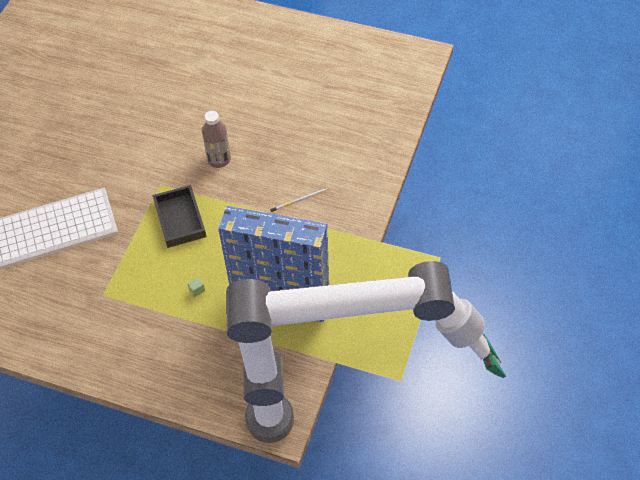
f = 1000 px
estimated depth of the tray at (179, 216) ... 7.4 ft
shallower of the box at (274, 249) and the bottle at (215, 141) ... the box
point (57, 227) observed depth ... 7.3 ft
